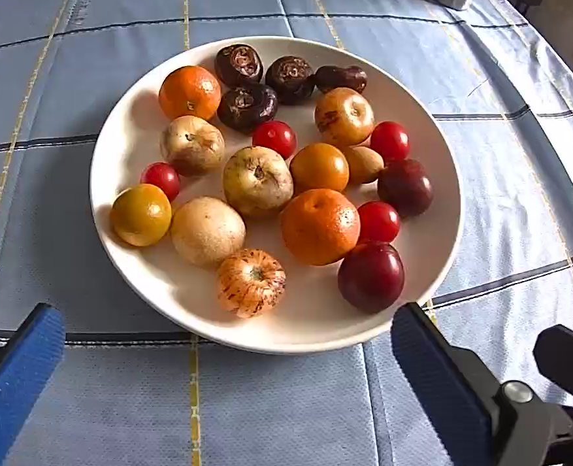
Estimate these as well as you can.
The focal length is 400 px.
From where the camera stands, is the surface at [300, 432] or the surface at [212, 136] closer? surface at [300, 432]
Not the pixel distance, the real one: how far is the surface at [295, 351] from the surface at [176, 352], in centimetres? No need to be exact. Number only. 8
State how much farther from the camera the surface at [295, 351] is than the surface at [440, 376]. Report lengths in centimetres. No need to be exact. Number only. 12
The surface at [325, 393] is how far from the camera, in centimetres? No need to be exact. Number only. 23
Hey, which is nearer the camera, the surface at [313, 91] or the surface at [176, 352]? surface at [176, 352]
